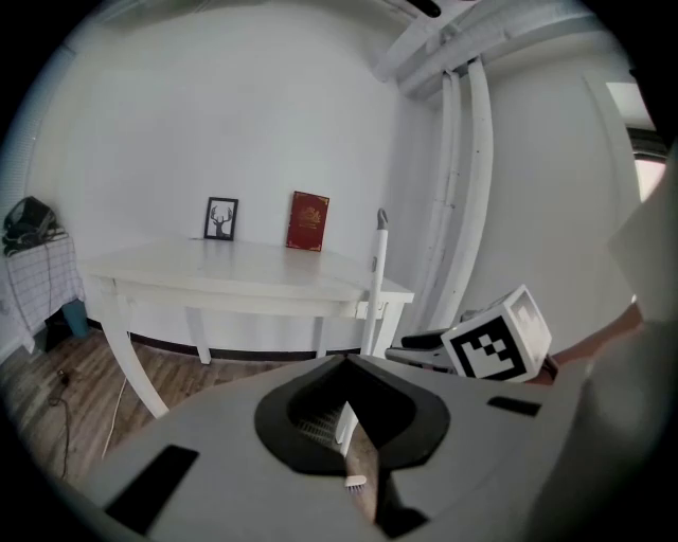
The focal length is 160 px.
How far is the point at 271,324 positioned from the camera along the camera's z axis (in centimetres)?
83.2

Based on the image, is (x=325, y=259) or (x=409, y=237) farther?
(x=409, y=237)

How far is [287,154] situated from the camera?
0.642 meters

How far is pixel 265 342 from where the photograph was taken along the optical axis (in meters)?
0.848

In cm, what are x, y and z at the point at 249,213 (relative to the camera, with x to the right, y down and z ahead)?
(-43.3, -28.0, 66.7)

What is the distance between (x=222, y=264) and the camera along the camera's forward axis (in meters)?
0.289

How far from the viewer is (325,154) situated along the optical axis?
2.280 ft

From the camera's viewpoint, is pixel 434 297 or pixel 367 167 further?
pixel 367 167

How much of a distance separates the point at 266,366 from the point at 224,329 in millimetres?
342

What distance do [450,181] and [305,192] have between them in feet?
2.195

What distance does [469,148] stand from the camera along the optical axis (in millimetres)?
457

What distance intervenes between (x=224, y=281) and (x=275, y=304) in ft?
0.307

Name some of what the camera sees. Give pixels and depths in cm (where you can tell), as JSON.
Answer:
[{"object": "broom", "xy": [377, 276]}, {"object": "red book", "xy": [309, 222], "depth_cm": 73.6}]

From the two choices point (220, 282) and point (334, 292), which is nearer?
point (220, 282)

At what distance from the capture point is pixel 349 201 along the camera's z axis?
2.624ft

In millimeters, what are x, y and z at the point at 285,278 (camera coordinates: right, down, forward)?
(-101, 11, 279)

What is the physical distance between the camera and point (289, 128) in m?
0.604

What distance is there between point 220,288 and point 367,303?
274mm
